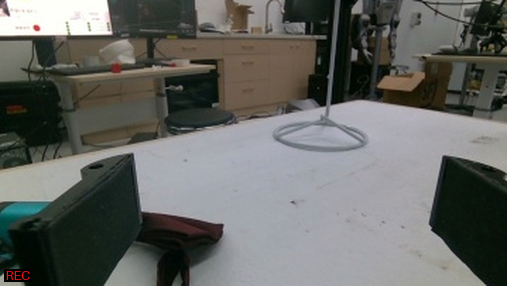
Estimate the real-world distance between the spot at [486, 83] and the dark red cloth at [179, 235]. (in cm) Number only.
212.9
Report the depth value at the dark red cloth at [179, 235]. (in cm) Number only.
19.2
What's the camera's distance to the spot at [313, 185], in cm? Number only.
30.4
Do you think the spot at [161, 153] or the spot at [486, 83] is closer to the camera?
spot at [161, 153]
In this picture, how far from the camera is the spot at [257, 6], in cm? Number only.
349.5
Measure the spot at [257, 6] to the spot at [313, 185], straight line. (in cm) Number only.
356.5
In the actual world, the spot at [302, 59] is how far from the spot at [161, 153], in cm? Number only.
320.3
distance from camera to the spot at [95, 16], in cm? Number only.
157.6
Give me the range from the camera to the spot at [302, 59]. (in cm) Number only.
338.4
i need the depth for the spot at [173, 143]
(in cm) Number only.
43.3
